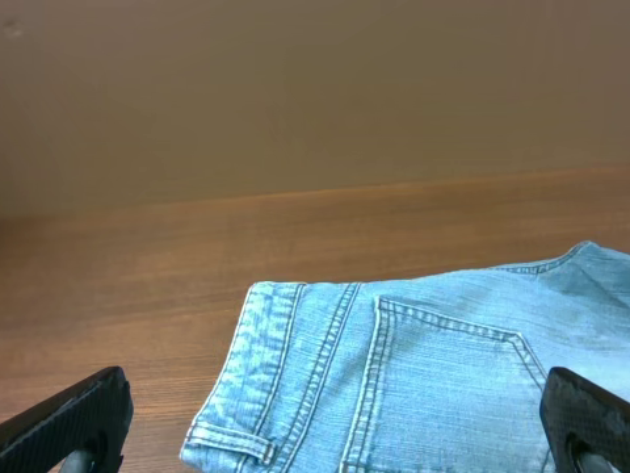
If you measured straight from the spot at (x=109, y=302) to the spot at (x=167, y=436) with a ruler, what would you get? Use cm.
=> 19.3
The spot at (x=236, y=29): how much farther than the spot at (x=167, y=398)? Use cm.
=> 20.0
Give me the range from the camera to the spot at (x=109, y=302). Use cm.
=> 43.7
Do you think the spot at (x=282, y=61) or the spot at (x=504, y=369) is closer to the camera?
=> spot at (x=504, y=369)
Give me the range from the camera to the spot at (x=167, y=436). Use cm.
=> 29.2
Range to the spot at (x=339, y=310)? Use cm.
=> 31.1
